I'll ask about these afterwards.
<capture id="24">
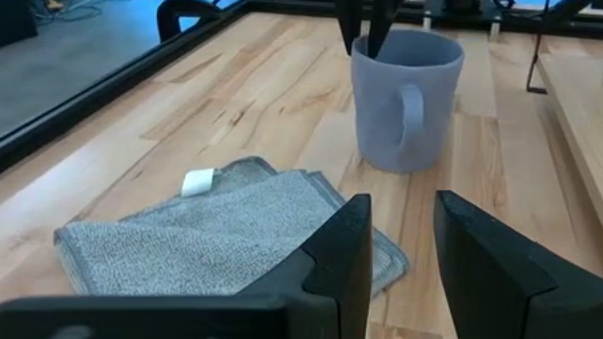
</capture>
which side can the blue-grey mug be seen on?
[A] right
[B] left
[A] right
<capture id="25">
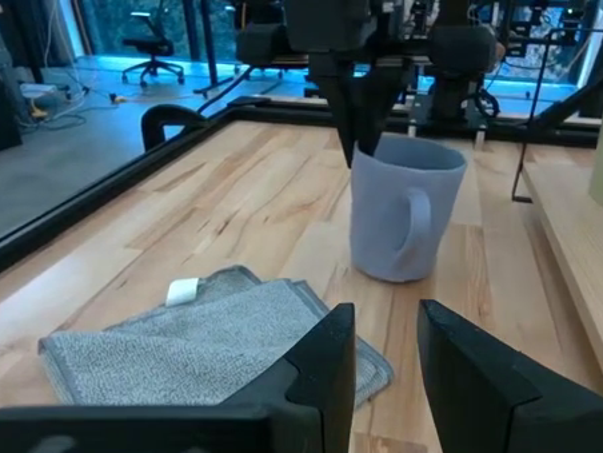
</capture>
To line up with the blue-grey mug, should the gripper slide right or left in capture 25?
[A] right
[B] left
[A] right
